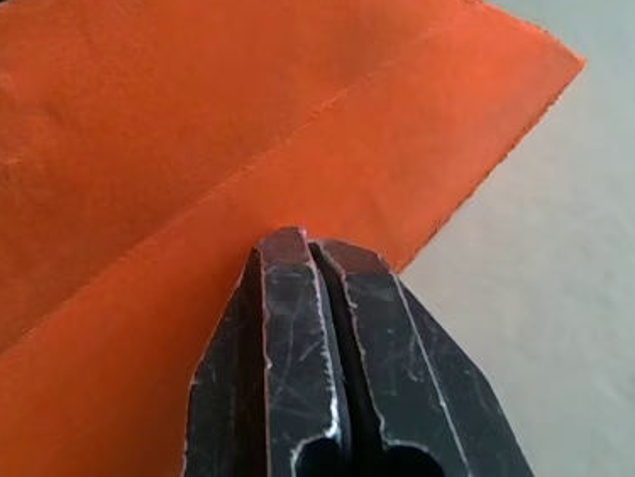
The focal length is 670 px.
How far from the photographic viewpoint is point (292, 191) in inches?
4.43

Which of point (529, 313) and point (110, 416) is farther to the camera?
point (529, 313)

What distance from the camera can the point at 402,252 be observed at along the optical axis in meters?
0.11

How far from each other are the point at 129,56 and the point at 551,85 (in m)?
0.09

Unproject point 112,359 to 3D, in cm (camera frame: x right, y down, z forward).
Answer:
(-3.0, 1.8, 9.7)

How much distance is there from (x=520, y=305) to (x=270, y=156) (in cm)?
5.3

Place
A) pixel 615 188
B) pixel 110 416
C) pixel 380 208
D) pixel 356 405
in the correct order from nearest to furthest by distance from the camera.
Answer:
pixel 356 405 < pixel 110 416 < pixel 380 208 < pixel 615 188

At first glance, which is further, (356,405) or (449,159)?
(449,159)

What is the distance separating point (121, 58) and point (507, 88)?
7.5 centimetres

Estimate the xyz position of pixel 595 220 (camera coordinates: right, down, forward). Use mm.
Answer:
(54, -4, 134)

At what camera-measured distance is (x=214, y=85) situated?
0.12m

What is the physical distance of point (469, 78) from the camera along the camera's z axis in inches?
5.13

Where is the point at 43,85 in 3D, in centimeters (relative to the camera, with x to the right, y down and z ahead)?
(-4.7, -2.6, 10.8)

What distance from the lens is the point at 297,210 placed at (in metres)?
0.11

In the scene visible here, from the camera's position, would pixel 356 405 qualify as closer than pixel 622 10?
Yes

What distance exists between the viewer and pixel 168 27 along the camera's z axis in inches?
4.56

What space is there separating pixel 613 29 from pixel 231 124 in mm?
109

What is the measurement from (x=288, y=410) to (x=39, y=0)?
0.09m

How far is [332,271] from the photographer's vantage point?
0.09m

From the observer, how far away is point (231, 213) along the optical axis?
109 mm

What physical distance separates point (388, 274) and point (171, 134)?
0.157 ft

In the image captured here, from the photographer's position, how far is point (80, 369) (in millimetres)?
96

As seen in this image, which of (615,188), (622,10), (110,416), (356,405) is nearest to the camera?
(356,405)
